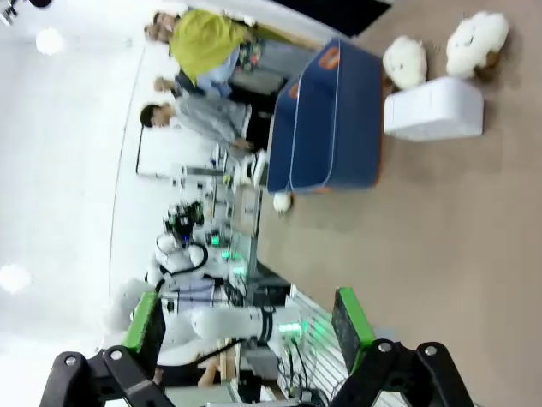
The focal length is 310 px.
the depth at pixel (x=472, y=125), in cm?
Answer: 28.3 cm.
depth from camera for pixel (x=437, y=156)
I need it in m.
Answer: 0.375 m.
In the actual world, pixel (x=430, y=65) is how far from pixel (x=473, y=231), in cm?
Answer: 25.2 cm.
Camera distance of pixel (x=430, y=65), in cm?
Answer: 38.8 cm.
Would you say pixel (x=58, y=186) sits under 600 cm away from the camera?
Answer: Yes.
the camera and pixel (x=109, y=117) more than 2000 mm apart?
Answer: Yes.
